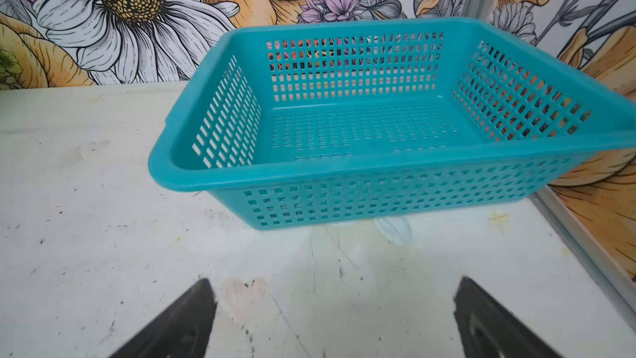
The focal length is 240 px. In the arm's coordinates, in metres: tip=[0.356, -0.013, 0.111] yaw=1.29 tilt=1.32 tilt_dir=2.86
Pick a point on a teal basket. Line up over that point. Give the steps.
Teal basket: at (327, 123)
Where the gripper would land: below the picture
Gap right in the picture ≈ -0.007 m
Gap up in the picture ≈ 0.249 m
Picture right, in the arm's axes = (cos(yaw), sin(yaw)) = (cos(1.29), sin(1.29)) = (0.277, 0.961)
Picture up, in the arm's axes = (-sin(yaw), cos(yaw)) = (-0.961, 0.277)
Move = gap right × picture right + gap up × picture up = -0.007 × (0.277, 0.961) + 0.249 × (-0.961, 0.277) = (-0.241, 0.062) m
Goal = tip + move = (0.356, -0.013) + (-0.241, 0.062) = (0.115, 0.049) m
Distance to move = √((-0.241)² + 0.062²) = 0.249 m
Lined up before the move (within 0.02 m)? 0.249 ≥ 0.02, so no
